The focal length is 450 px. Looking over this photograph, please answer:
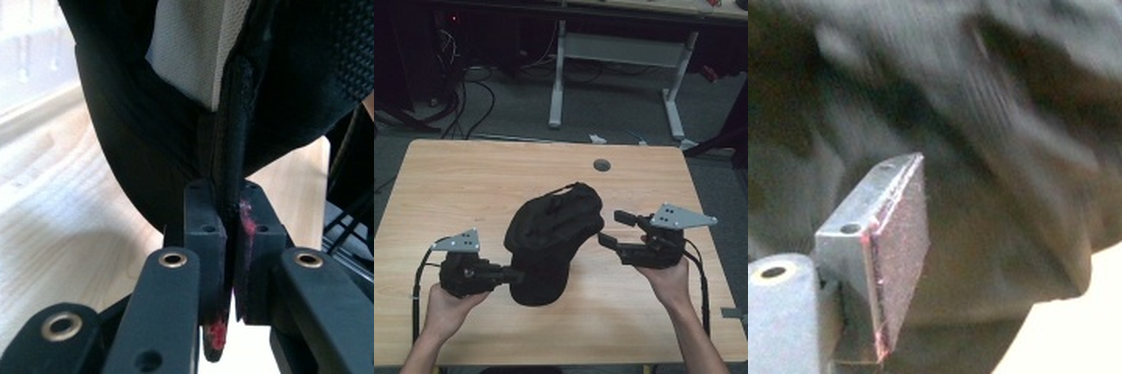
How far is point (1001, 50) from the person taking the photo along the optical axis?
0.433ft

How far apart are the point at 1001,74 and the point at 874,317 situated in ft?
0.28

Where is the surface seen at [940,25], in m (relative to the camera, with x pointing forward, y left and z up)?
(0.130, -0.002, 0.047)

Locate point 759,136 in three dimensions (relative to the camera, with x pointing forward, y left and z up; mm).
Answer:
(171, 61, 18)

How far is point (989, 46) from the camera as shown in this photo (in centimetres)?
13.1

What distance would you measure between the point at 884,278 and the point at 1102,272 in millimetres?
263

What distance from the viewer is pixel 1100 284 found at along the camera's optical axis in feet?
0.97

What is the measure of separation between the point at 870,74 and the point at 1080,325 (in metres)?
0.22

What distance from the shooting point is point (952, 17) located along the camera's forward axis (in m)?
0.13

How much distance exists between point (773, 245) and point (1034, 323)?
0.17 metres

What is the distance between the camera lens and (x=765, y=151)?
173 mm

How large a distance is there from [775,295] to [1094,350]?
0.24m

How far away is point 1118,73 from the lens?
0.13 m

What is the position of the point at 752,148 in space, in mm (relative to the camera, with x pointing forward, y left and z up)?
(173, 63, 14)

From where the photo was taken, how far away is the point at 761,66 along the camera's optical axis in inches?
6.23

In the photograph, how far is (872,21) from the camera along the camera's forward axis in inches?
5.46

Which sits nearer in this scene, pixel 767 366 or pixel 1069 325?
pixel 767 366

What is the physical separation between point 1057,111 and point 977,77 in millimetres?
34

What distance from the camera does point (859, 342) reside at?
78 mm
